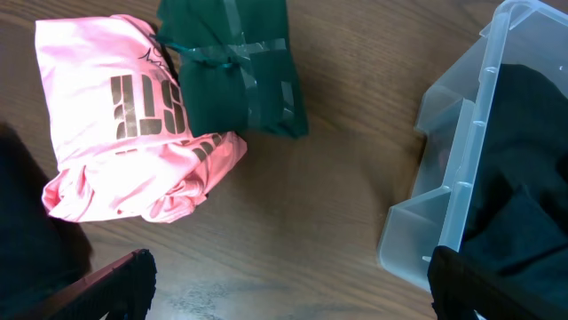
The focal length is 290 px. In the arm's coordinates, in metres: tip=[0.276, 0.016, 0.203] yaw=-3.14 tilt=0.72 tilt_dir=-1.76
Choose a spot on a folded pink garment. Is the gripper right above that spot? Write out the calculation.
Folded pink garment: at (123, 132)
Where the gripper would land: (251, 242)
Gap right in the image ≈ -0.122 m
Gap up in the image ≈ 0.096 m
Image right, in the arm's axes = (cos(yaw), sin(yaw)) = (cos(-3.14), sin(-3.14)) = (-1.000, -0.002)
Image up, in the arm's axes = (-sin(yaw), cos(yaw)) = (0.002, -1.000)
Move = gap right × image right + gap up × image up = -0.122 × (-1.000, -0.002) + 0.096 × (0.002, -1.000) = (0.122, -0.096) m
Target = tip + move = (0.276, 0.016) + (0.122, -0.096) = (0.398, -0.080) m
Length of the move = √(0.122² + (-0.096)²) = 0.155 m
Lined up (within 0.02 m)? 0.155 ≥ 0.02, so no
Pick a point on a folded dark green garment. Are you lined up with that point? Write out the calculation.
Folded dark green garment: at (240, 72)
Where the gripper would land: (251, 242)
Gap right in the image ≈ -0.020 m
Gap up in the image ≈ 0.164 m
Image right, in the arm's axes = (cos(yaw), sin(yaw)) = (cos(-3.14), sin(-3.14)) = (-1.000, -0.002)
Image up, in the arm's axes = (-sin(yaw), cos(yaw)) = (0.002, -1.000)
Move = gap right × image right + gap up × image up = -0.020 × (-1.000, -0.002) + 0.164 × (0.002, -1.000) = (0.020, -0.164) m
Target = tip + move = (0.276, 0.016) + (0.020, -0.164) = (0.296, -0.148) m
Length of the move = √(0.020² + (-0.164)²) = 0.165 m
Lined up (within 0.02 m)? 0.165 ≥ 0.02, so no
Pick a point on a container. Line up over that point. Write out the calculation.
Container: at (453, 169)
Where the gripper would land: (251, 242)
Gap right in the image ≈ 0.142 m
Gap up in the image ≈ 0.057 m
Image right, in the arm's axes = (cos(yaw), sin(yaw)) = (cos(-3.14), sin(-3.14)) = (-1.000, -0.002)
Image up, in the arm's axes = (-sin(yaw), cos(yaw)) = (0.002, -1.000)
Move = gap right × image right + gap up × image up = 0.142 × (-1.000, -0.002) + 0.057 × (0.002, -1.000) = (-0.142, -0.057) m
Target = tip + move = (0.276, 0.016) + (-0.142, -0.057) = (0.134, -0.041) m
Length of the move = √((-0.142)² + (-0.057)²) = 0.153 m
Lined up to begin with (within 0.02 m)? 0.153 ≥ 0.02, so no
